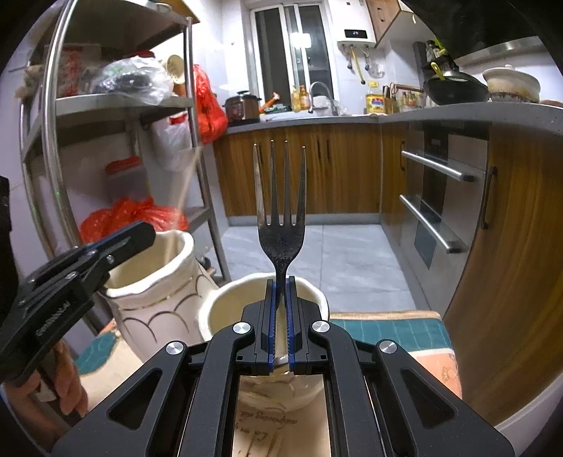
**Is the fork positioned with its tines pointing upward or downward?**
Pointing upward

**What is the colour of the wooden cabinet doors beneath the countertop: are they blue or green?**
Brown

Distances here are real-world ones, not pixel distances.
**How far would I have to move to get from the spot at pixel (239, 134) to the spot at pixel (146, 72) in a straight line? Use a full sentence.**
As the crow flies, the spot at pixel (239, 134) to the spot at pixel (146, 72) is 42.7 in.

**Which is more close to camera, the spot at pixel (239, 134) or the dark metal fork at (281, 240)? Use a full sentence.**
In the depth comparison of the spot at pixel (239, 134) and the dark metal fork at (281, 240), the closer one is the dark metal fork at (281, 240).

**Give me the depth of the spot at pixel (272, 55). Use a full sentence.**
Measured from the camera, the spot at pixel (272, 55) is 63.4 in away.

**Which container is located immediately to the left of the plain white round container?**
A white container with a curved, scale-like pattern is immediately to its left.

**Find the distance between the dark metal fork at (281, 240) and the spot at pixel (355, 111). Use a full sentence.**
Going straight from the dark metal fork at (281, 240) to the spot at pixel (355, 111) covers 76.4 in.

